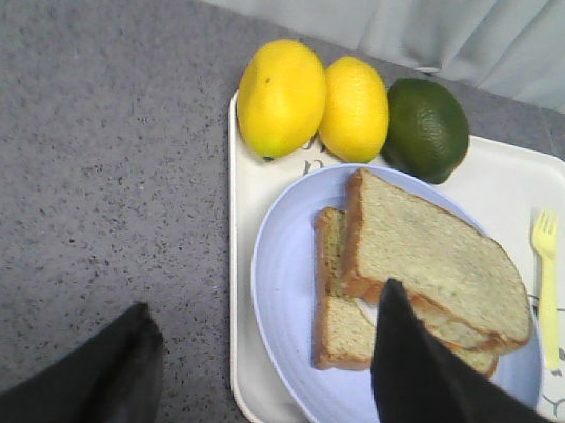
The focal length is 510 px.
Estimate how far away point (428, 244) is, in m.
0.340
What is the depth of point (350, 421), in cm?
31.6
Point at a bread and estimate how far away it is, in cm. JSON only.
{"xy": [437, 253], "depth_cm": 33.9}
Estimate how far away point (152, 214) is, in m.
0.340
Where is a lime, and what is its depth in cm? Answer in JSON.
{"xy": [426, 127], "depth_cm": 39.7}
